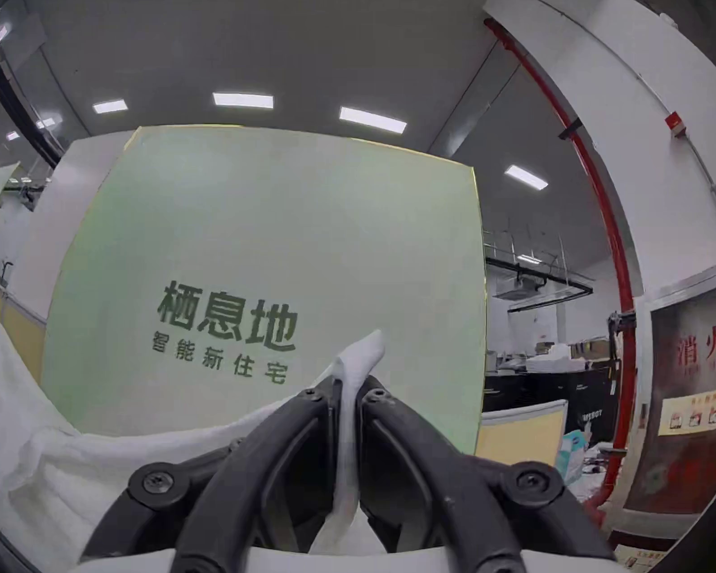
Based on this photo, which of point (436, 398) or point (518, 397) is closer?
point (436, 398)

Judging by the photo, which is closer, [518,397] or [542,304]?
[518,397]

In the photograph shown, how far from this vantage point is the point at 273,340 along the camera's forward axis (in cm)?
46.6

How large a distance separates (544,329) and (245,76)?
8.82 metres

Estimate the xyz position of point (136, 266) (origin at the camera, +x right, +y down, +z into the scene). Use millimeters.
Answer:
(-509, -37, 442)

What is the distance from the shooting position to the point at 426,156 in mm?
659

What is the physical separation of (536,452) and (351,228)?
31.84 inches

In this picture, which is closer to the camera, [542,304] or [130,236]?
[130,236]

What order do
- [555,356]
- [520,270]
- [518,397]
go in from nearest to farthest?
[555,356] < [518,397] < [520,270]

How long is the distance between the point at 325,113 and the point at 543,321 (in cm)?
730.0

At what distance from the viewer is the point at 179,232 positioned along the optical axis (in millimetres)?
486

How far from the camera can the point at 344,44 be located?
2442 mm

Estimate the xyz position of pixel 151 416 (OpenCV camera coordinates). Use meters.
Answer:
(-0.415, 0.274, 0.365)

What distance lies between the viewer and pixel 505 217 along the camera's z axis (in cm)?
512.5

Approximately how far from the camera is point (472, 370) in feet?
1.69

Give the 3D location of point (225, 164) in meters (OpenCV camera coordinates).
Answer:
(-0.343, -0.314, 0.554)

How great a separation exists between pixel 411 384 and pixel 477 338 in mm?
188

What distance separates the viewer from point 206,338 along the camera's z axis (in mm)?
440

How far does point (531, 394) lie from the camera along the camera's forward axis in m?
2.44

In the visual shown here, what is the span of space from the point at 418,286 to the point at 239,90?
4678mm

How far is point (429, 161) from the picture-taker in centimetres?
65.6

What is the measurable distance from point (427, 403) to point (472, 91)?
4.16m

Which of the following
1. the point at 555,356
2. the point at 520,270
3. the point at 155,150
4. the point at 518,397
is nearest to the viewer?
the point at 155,150
